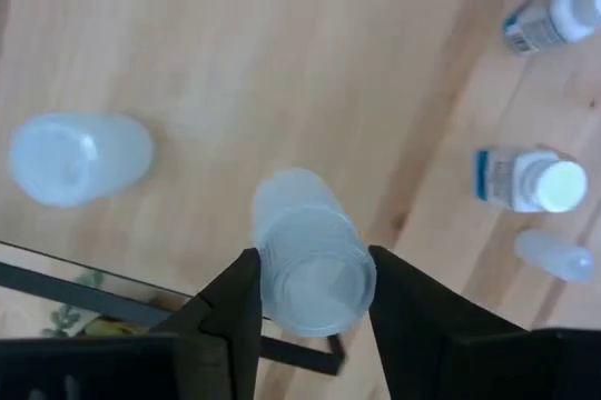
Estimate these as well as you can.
* **the small bottle at (530, 182) width (real):** 0.05 m
* **distance from camera to the small bottle at (530, 182):** 0.27 m
* **the white bottle at (549, 23) distance from lens:** 0.27 m
